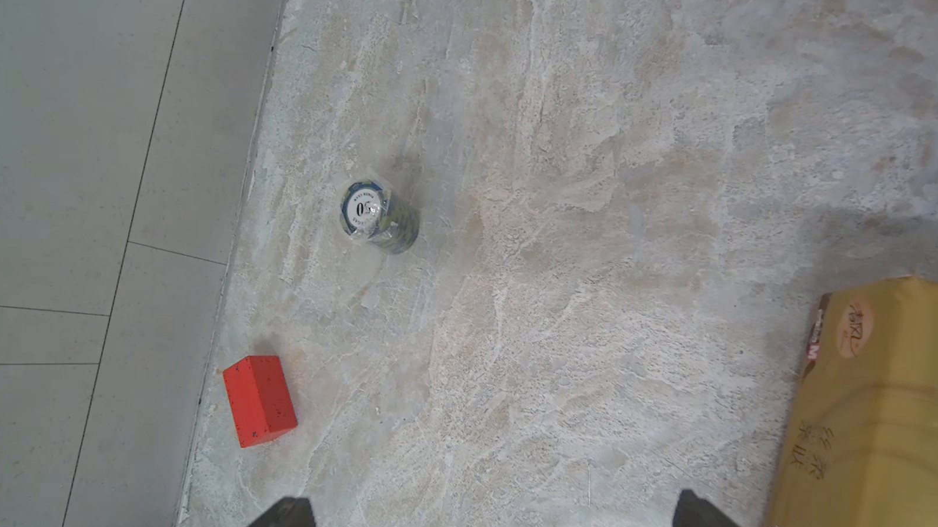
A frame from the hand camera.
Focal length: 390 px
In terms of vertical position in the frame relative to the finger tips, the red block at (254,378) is further up.
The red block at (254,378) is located 10.4 inches from the end effector's fingertips.
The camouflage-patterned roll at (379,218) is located 8.0 inches from the end effector's fingertips.
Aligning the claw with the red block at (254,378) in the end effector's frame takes 7.0 inches left and 3.9 inches down.
